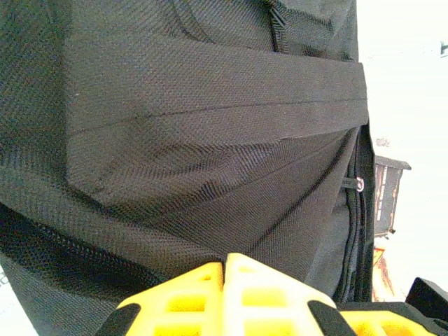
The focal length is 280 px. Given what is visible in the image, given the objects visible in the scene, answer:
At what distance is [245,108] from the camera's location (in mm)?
122

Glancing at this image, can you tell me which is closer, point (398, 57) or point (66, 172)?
point (66, 172)

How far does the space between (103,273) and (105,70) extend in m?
0.067

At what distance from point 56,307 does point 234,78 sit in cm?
10.8

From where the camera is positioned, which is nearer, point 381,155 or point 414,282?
point 414,282

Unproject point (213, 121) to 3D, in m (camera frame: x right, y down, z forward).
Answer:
(-0.003, -0.018, 0.110)

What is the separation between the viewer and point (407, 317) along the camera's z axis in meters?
0.111

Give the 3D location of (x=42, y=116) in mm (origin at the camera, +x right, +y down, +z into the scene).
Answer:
(-57, -17, 87)

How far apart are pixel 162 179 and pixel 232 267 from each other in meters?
0.039

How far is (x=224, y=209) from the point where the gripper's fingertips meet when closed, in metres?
0.035

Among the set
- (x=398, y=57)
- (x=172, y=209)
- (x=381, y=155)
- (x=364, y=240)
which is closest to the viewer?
(x=172, y=209)

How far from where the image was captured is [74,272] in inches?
3.49

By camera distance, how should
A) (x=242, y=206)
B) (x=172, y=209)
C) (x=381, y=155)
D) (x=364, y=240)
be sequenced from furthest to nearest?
(x=381, y=155) > (x=364, y=240) > (x=242, y=206) > (x=172, y=209)

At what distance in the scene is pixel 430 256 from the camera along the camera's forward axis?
21.83 inches

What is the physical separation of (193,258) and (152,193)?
27 mm

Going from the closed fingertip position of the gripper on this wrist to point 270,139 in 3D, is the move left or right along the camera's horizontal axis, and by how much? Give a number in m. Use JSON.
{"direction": "right", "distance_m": 0.023}

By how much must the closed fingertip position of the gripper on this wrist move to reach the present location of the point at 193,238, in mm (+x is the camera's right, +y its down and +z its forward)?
(-13, -5, 22)

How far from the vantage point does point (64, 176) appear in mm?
86

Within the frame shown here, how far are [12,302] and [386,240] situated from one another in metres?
0.508

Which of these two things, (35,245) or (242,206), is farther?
(242,206)

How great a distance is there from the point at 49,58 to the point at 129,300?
7.7 centimetres

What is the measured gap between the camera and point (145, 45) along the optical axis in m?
0.092

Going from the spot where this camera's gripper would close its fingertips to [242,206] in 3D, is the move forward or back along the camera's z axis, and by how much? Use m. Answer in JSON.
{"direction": "forward", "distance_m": 0.039}

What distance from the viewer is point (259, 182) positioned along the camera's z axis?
0.459ft

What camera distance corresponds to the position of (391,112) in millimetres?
468

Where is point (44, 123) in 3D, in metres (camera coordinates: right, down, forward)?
(-0.056, -0.014, 0.087)

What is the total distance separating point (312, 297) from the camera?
0.064 metres
